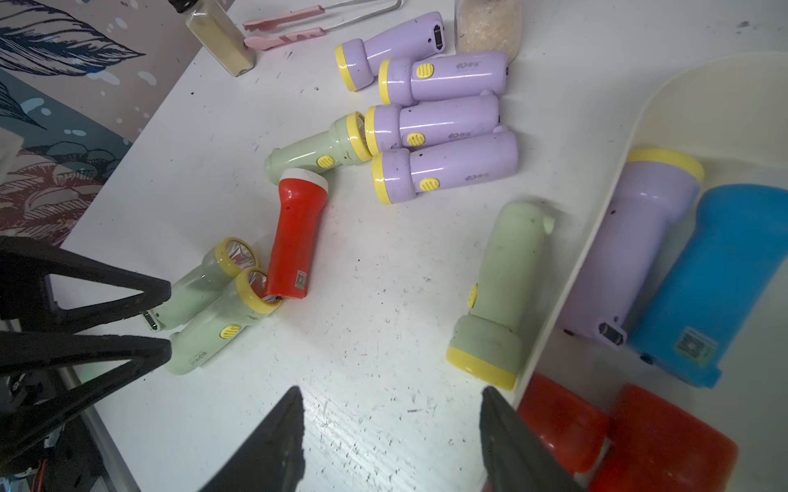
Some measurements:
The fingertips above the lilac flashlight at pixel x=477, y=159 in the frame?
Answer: no
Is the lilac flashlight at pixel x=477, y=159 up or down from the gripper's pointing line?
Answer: up
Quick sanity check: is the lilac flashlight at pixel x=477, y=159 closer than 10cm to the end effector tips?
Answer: no
